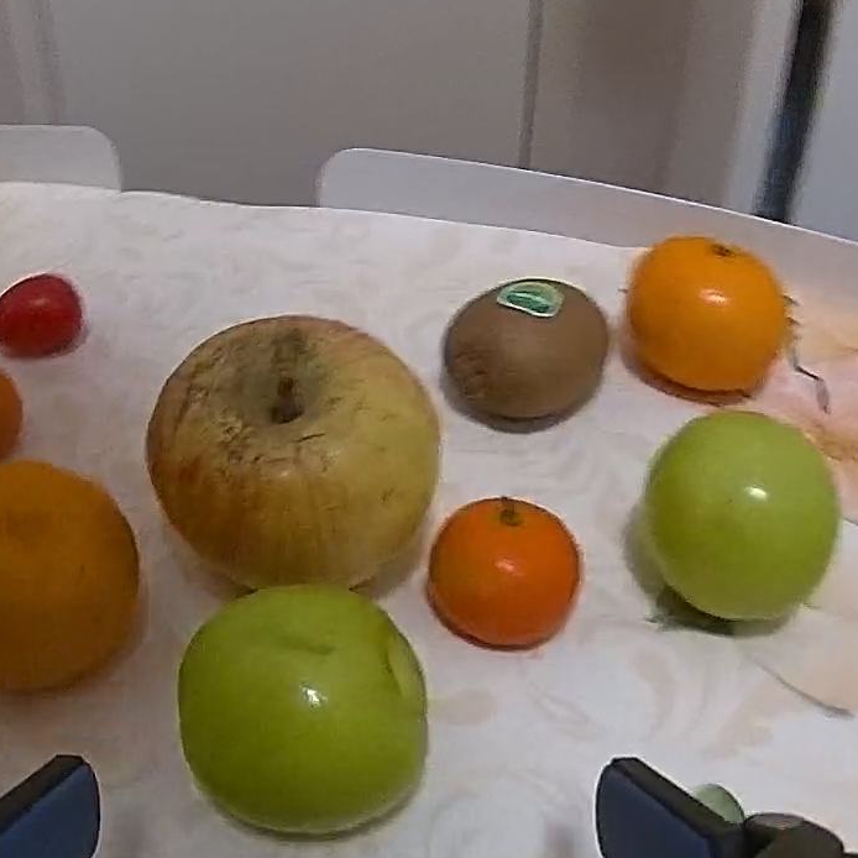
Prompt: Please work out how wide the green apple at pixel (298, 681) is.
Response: 4.9 cm

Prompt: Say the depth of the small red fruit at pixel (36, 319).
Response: 31.7 cm

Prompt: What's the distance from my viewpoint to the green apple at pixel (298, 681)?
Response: 17.3 cm

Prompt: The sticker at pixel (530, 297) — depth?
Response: 28.5 cm

